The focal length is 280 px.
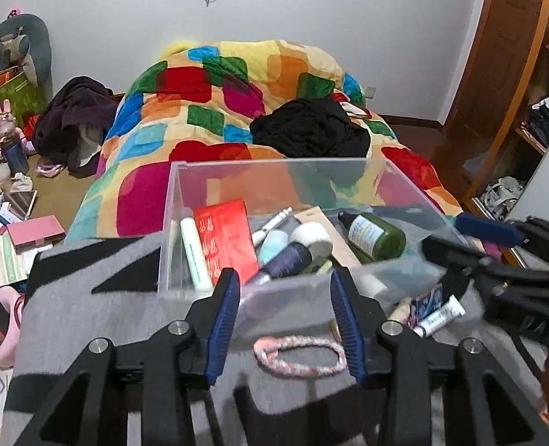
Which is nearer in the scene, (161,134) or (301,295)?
(301,295)

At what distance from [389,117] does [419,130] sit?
0.33 metres

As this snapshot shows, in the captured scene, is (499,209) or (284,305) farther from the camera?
(499,209)

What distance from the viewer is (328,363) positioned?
0.662 ft

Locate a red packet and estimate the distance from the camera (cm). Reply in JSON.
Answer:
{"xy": [227, 239], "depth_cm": 26.3}

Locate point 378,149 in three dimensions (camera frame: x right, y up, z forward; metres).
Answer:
(0.279, 0.197, 0.690)

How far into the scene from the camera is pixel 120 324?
0.20m

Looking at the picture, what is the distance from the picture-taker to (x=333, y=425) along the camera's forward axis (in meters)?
0.16

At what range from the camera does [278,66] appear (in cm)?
76.8

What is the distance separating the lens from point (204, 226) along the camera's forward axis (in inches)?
10.68

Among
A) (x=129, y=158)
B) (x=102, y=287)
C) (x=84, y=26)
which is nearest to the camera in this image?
(x=102, y=287)

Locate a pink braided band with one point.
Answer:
(300, 357)

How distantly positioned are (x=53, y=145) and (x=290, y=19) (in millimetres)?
1435

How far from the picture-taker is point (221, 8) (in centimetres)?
120.1

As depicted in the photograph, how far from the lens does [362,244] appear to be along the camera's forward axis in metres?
0.27

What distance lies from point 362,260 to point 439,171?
174.0 cm

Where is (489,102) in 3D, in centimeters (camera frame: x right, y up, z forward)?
(163.5, 88.9, 149.4)

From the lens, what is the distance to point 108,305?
20.5cm

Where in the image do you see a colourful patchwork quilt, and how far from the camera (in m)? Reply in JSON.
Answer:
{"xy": [214, 130], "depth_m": 0.649}

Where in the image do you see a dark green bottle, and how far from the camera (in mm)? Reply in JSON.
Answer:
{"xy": [376, 232], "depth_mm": 251}

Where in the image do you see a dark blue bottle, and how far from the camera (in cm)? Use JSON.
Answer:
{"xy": [286, 262], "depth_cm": 22.6}

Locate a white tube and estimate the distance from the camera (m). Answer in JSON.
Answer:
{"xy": [193, 253], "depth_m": 0.237}

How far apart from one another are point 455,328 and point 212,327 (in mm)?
259
